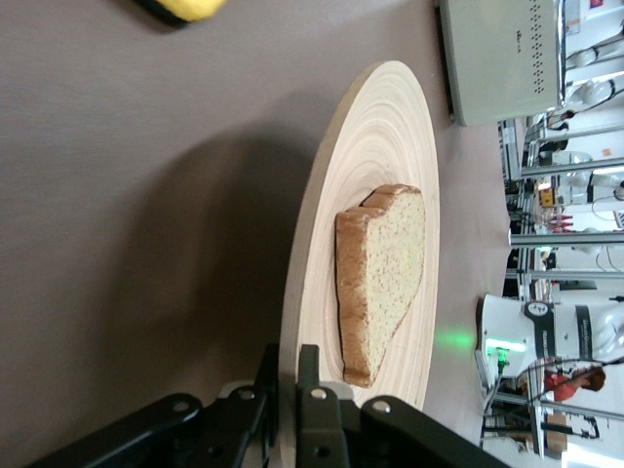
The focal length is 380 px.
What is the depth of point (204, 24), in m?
0.21
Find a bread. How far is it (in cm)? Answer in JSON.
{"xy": [385, 274], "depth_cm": 22.0}
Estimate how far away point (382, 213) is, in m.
0.21
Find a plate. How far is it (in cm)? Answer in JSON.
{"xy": [380, 128], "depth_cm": 22.9}
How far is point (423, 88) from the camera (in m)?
0.57
